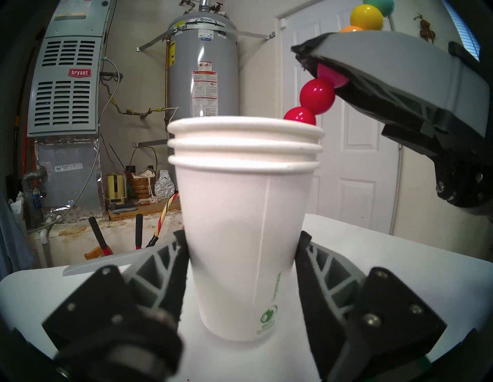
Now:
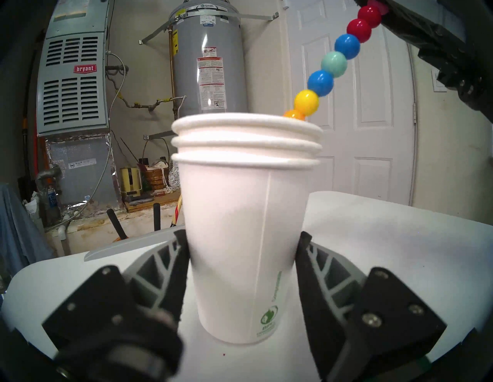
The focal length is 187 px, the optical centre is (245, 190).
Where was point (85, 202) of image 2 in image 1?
[68, 206]
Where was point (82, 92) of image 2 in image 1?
[74, 96]
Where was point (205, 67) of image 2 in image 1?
[199, 80]
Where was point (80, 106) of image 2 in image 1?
[71, 110]
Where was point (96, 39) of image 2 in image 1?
[93, 44]
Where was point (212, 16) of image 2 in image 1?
[210, 31]
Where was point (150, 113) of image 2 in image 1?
[141, 121]
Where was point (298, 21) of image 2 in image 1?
[293, 42]
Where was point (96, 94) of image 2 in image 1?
[88, 99]
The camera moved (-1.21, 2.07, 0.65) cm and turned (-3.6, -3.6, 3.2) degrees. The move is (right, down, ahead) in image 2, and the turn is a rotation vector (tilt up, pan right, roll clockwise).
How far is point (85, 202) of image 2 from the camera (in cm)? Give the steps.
Same point in image 1: (68, 206)
Lens distortion: too large to triangulate
Estimated depth ≈ 95.7 cm
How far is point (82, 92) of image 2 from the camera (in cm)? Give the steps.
Same point in image 1: (74, 96)
Lens distortion: too large to triangulate
Estimated depth ≈ 73.8 cm
